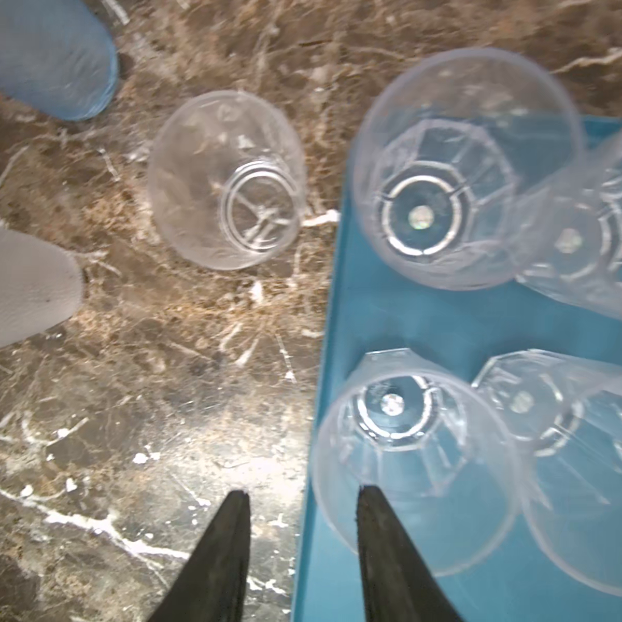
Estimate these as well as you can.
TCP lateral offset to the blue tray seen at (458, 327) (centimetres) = 9.8 right
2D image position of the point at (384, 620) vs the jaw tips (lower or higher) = lower
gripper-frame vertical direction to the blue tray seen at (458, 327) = down
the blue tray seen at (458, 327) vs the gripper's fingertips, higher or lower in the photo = higher
